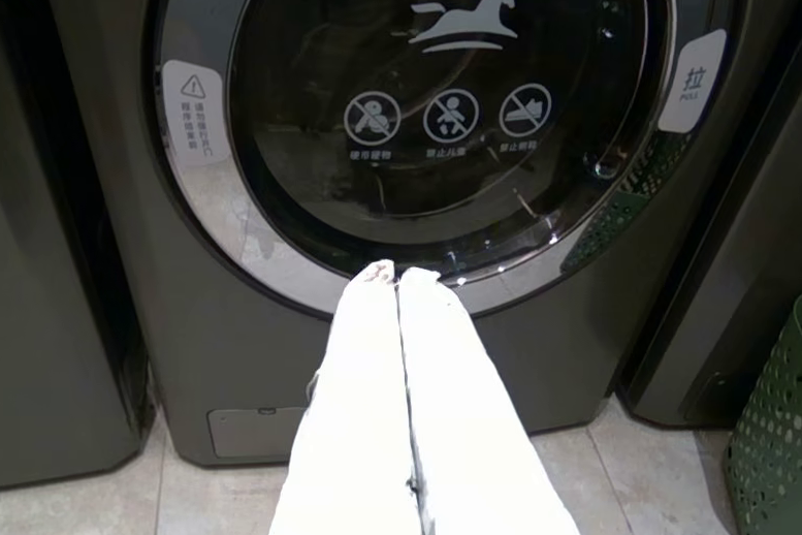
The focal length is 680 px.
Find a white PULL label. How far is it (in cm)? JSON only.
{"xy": [193, 83], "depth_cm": 57.8}
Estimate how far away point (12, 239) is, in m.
0.687
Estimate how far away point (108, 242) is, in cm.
83.0
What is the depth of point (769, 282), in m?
0.840
